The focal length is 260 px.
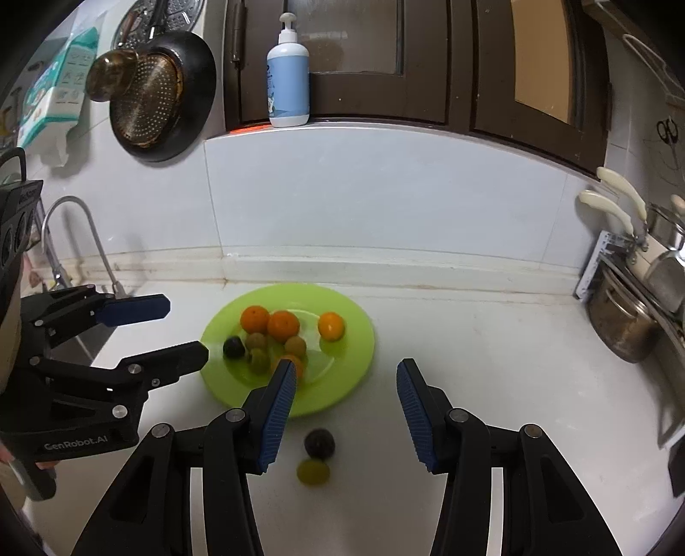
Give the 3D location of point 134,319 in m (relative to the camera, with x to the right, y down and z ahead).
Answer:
(-0.137, 0.017, 0.130)

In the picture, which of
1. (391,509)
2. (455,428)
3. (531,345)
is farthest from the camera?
(531,345)

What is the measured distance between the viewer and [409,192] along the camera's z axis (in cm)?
34.0

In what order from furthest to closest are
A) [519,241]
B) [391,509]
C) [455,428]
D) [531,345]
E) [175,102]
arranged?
[519,241]
[531,345]
[175,102]
[391,509]
[455,428]

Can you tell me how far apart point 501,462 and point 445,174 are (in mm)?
351

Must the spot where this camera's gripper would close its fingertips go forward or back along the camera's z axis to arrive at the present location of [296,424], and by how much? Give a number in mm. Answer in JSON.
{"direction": "forward", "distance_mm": 104}

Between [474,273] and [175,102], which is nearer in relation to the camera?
[175,102]

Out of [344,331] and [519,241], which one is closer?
[344,331]

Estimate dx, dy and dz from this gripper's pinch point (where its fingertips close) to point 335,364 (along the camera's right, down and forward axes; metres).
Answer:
(-0.013, 0.042, 0.156)

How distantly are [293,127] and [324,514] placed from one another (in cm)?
43.3

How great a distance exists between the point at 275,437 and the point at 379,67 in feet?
1.489

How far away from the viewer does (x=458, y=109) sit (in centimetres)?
30.8

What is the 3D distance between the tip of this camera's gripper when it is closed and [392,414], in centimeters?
15.0

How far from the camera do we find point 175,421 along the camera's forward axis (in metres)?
0.217

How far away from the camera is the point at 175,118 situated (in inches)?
9.27

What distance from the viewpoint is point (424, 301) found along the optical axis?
1.279 ft

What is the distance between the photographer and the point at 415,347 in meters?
0.318

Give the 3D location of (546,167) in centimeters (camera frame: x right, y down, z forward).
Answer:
(31.1, -19.7, 28.6)

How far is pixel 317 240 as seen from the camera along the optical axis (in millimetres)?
392

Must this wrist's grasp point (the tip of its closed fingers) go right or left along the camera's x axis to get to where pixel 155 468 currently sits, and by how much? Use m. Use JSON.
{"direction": "left", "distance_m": 0.052}

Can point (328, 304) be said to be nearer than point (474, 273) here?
Yes

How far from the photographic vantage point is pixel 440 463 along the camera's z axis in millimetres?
62

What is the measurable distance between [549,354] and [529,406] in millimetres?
110

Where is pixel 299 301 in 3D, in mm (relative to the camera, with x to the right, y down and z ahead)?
(-65, 10, 366)

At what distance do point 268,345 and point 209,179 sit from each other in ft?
0.858

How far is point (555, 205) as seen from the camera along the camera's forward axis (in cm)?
32.1

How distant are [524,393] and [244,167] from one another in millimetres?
474
